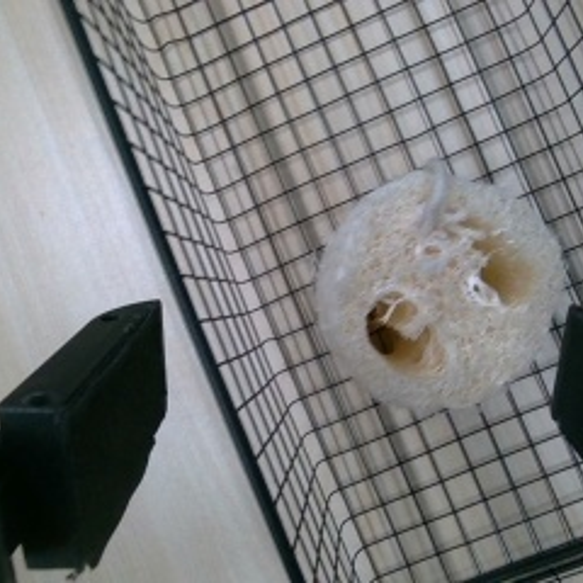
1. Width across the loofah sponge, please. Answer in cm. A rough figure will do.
6
